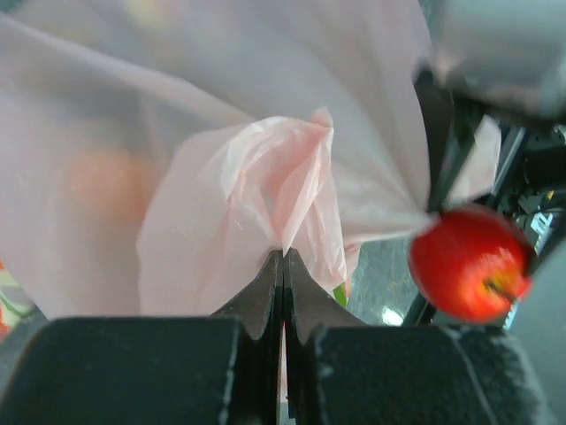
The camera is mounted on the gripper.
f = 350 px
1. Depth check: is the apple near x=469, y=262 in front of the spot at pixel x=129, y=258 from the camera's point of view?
yes
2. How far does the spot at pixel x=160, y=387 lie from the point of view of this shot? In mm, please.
30 millimetres
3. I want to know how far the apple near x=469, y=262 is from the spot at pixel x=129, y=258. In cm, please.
26.3 centimetres
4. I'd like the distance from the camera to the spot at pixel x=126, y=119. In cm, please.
30.6 centimetres
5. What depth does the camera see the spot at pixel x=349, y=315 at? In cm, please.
8.0 centimetres
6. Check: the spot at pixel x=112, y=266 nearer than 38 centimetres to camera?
yes
